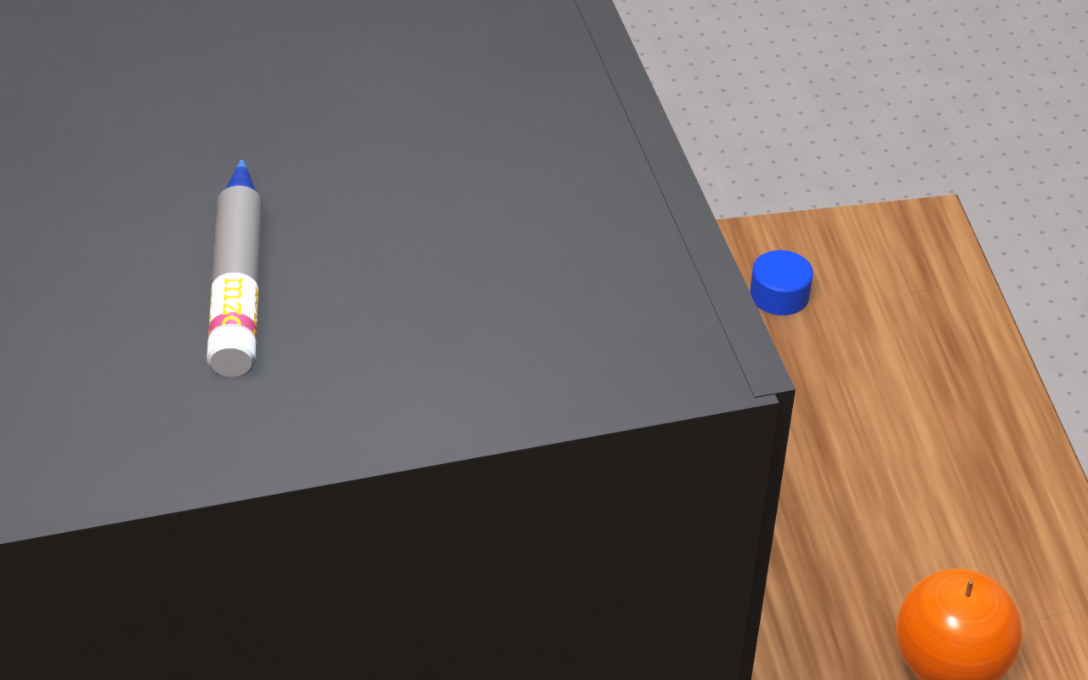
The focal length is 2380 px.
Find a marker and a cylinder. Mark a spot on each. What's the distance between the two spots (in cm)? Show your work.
Marker: at (235, 277), depth ≈ 71.6 cm
Cylinder: at (781, 282), depth ≈ 136.9 cm
Difference across the image ≈ 23.0 cm
Depth difference = 136.9 - 71.6 = 65.3 cm
Total distance = sqrt(difference across the image^2 + depth difference^2) = sqrt(23.0^2 + 65.3^2) = 69.2 cm
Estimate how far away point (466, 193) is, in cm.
76.7
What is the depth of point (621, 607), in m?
0.757
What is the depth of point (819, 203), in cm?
286.2
